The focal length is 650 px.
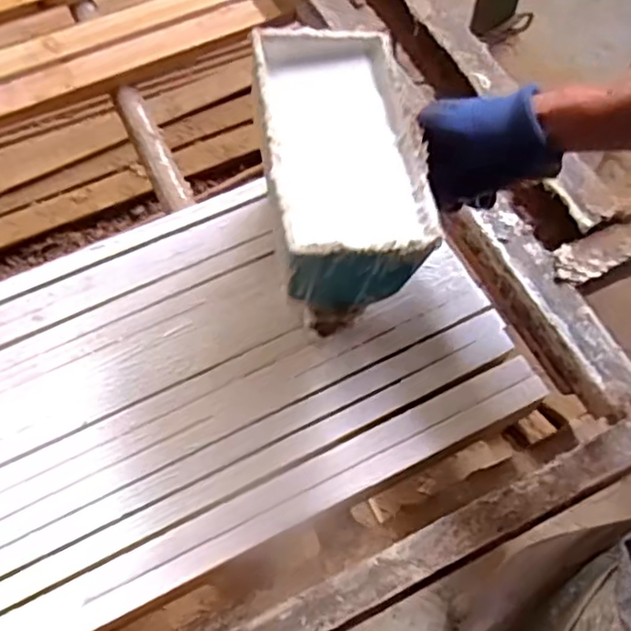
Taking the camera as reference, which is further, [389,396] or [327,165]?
[389,396]

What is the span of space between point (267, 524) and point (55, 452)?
0.557 feet

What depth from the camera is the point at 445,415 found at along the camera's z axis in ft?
1.65

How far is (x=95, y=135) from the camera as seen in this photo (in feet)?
5.47

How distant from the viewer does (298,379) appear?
52.0cm

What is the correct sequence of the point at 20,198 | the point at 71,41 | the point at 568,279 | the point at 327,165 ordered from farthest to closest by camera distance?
the point at 20,198, the point at 71,41, the point at 568,279, the point at 327,165

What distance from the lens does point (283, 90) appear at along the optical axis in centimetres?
44.9

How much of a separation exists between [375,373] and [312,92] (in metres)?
0.22

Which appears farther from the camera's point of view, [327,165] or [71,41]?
[71,41]

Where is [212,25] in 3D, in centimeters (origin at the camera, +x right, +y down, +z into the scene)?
(-12.3, -34.8, 77.7)

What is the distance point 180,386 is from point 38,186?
135.5cm

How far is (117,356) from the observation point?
529 millimetres

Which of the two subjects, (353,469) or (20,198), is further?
(20,198)

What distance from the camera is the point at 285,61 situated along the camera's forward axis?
476mm

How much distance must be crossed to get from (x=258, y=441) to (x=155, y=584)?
0.399 ft

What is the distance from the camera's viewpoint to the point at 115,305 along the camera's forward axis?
21.69 inches

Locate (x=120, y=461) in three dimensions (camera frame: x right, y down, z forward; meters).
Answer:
(-0.146, 0.109, 0.486)

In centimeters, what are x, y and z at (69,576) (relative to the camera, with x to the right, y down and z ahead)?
(-17.1, 18.2, 45.1)

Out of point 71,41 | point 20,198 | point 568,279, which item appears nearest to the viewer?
point 568,279

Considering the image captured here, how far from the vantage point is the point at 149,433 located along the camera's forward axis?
1.628 ft

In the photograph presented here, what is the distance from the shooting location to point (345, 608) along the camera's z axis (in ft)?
1.49

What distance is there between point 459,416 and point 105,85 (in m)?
0.54

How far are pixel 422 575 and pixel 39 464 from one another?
0.29 m
